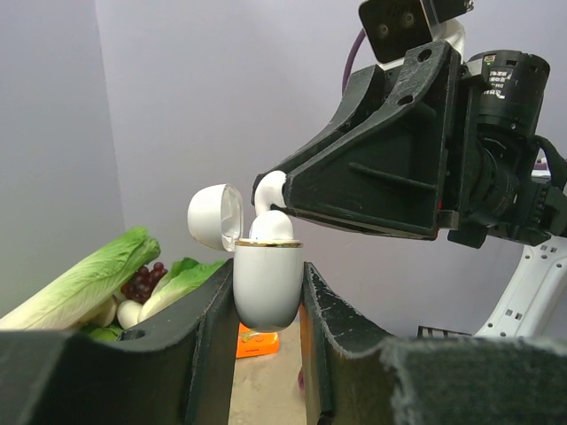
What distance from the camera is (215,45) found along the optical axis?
693mm

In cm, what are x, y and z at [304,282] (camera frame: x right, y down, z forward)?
(0.5, 2.3, 11.9)

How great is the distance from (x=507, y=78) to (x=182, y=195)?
697 mm

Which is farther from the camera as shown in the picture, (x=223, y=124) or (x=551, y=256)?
(x=223, y=124)

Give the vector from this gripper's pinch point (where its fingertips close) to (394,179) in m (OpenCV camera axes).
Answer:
(0.057, -0.041, 0.011)

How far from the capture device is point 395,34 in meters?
0.212

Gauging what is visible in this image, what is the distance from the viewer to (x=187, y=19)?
0.697 metres

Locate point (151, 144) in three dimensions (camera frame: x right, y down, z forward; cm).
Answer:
(-31.7, -16.4, 79.6)

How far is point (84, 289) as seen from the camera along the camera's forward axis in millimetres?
568

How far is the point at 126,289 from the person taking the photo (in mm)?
656

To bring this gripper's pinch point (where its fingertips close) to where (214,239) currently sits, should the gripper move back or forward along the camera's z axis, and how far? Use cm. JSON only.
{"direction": "back", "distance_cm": 4.0}

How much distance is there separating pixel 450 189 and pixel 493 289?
1.918 feet

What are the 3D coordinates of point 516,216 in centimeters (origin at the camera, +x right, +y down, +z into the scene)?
(17.5, 0.1, 26.3)

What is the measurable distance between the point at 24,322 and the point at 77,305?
0.231ft

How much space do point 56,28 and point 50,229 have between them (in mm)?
398

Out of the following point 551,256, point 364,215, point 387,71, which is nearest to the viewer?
point 364,215

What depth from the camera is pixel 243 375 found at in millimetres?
582

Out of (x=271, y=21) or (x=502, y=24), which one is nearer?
(x=502, y=24)

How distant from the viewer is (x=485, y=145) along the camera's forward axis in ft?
0.790

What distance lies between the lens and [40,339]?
3.3 cm

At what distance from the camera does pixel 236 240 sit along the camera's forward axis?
0.118 m

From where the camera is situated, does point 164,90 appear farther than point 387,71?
Yes

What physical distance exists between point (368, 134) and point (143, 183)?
77.9cm

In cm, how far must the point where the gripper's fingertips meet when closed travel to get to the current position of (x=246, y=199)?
61.8

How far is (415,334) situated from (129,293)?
58.1 cm

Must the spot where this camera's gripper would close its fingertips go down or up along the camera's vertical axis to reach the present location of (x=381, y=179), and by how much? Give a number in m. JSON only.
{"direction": "up", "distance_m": 0.041}

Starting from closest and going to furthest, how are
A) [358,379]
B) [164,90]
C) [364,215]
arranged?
1. [358,379]
2. [364,215]
3. [164,90]
